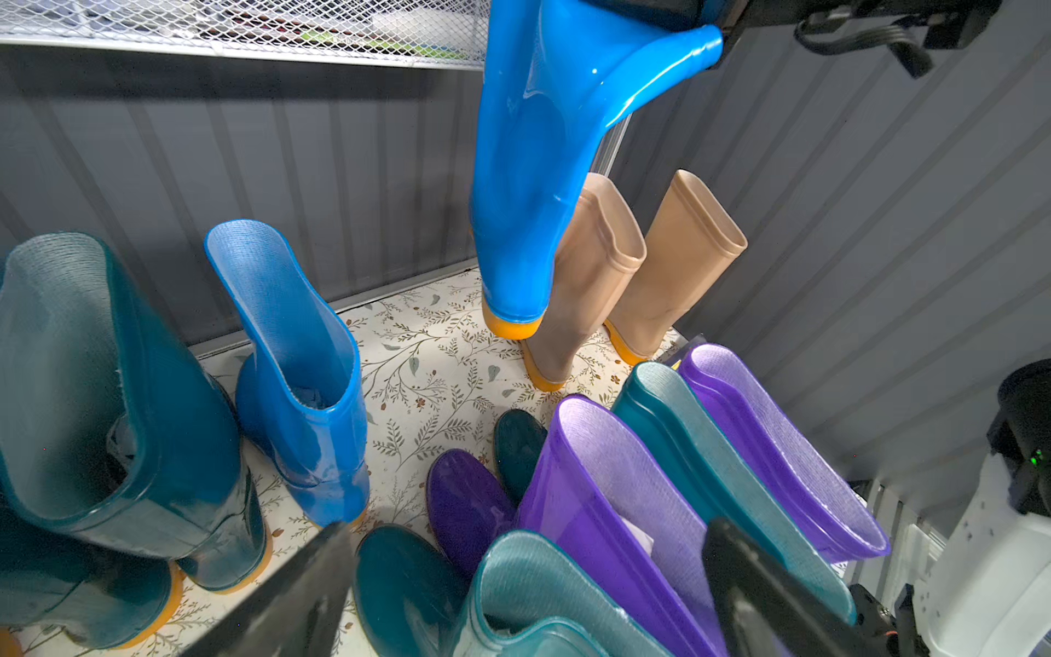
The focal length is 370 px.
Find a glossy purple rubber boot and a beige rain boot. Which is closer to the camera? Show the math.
Glossy purple rubber boot: at (801, 480), depth ~ 24.6 cm
Beige rain boot: at (695, 240), depth ~ 48.8 cm
Comparison: 24.6 < 48.8
Closer to the camera: glossy purple rubber boot
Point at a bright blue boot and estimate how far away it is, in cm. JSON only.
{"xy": [249, 258], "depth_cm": 26.7}
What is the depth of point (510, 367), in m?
0.579
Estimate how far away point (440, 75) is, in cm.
48.1
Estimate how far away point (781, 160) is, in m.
0.572
